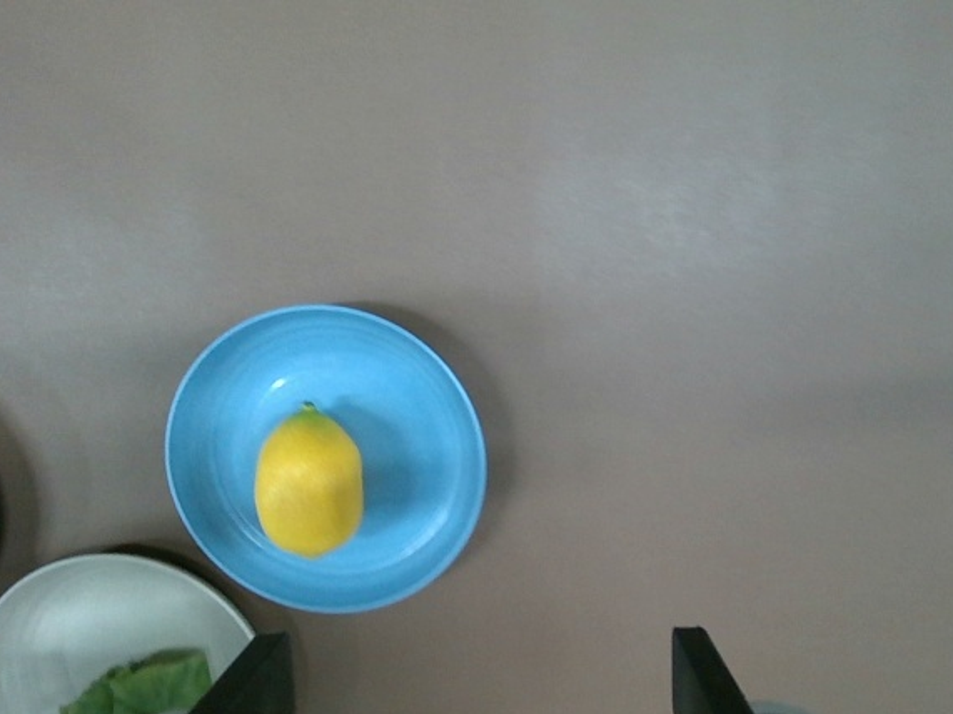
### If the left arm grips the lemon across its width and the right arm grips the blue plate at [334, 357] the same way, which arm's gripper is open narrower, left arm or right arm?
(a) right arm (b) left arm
b

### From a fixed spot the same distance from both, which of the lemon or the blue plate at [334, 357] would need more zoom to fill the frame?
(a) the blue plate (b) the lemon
b

